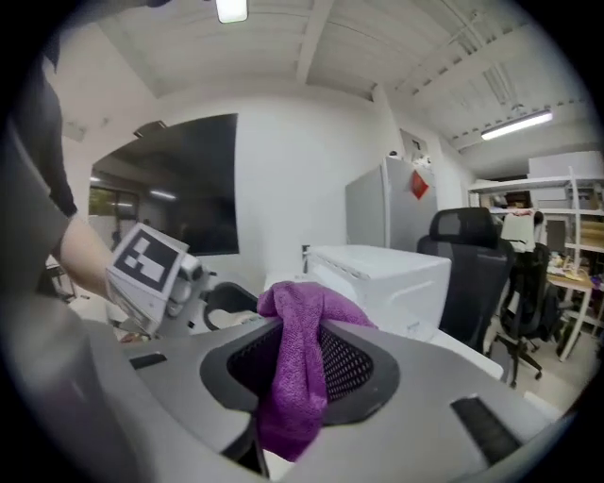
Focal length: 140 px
> Roughly how far is the point at 205,290 from the point at 248,275 in the actual scene?
a) 176 cm
b) 106 cm
b
> Please compute the straight-line distance between the point at 315,160 and the point at 223,144.
a) 15 cm
b) 47 cm
c) 85 cm
d) 26 cm
c
> The point at 188,176 or the point at 296,190: which one is farther away from the camera?
a) the point at 296,190
b) the point at 188,176
a
> The point at 223,144 closer than 100 cm to the lens?
a) Yes
b) No
a
> Where along the depth axis is the point at 171,208, counting from the camera?
a) 51 cm
b) 25 cm
a
